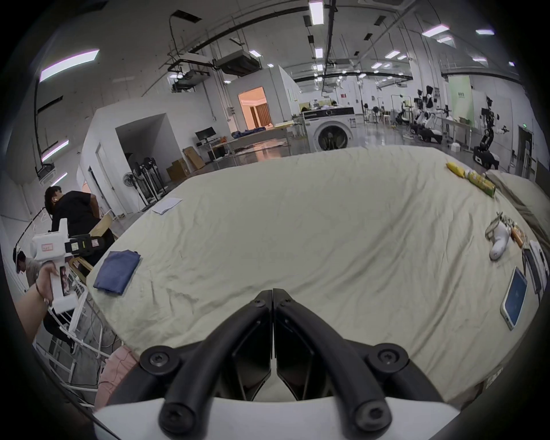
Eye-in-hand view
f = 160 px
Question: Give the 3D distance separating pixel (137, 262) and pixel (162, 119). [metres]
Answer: Approximately 5.923 metres

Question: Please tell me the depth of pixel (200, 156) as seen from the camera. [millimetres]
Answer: Approximately 5395 millimetres

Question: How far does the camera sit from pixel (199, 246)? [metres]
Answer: Approximately 0.439 metres

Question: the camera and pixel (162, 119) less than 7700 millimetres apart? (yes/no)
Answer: Yes

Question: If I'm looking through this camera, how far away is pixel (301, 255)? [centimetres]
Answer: Approximately 33.2 centimetres

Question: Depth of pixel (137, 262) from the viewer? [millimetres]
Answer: Approximately 428 millimetres

